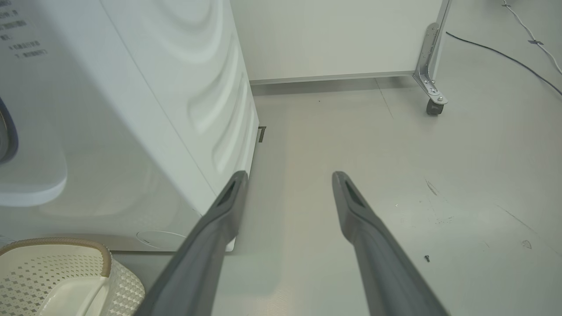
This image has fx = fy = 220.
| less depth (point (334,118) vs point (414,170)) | Point (414,170) |
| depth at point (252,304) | 41.1 centimetres |
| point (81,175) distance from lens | 26.3 centimetres |
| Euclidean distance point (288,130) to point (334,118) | 17.2 centimetres |
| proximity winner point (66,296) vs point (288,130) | Point (66,296) |
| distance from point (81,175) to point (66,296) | 40.2 centimetres |
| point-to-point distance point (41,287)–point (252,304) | 46.4 centimetres |
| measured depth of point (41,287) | 43.6 centimetres |
